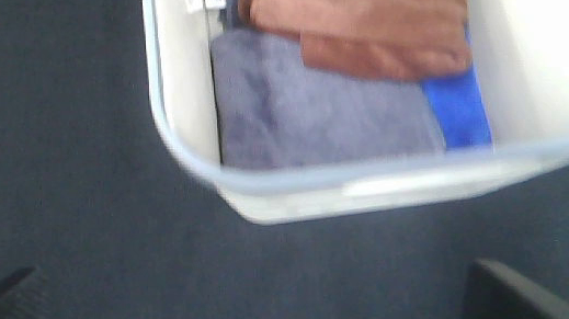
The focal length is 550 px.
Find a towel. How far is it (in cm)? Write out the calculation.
Position in the image: (288, 114)
Opposite edges: (217, 102), (417, 83)
Size in pixels = √((417 − 217)² + (102 − 83)²) = 201 px
True size ≈ 15.2 cm
Depth = focal length × true size / size in pixels = 550 × 15.2 / 201 = 41.6 cm
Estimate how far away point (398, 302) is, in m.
0.42
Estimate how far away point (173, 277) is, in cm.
43.2
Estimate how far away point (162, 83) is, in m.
0.25
